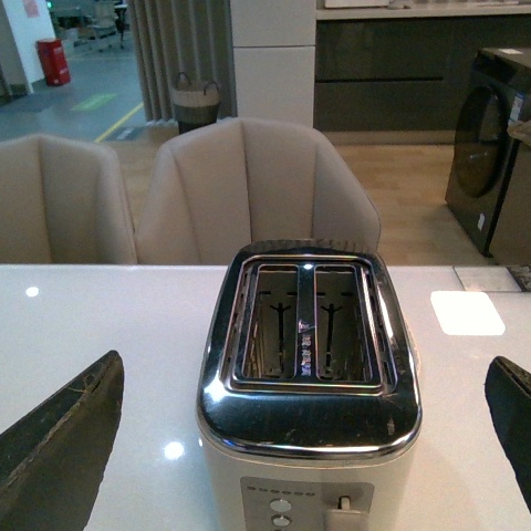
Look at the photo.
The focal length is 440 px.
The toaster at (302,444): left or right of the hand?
right

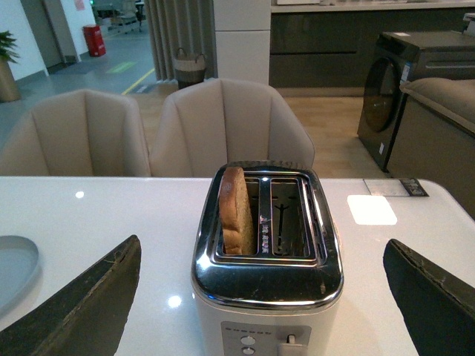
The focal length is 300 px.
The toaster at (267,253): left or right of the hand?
right

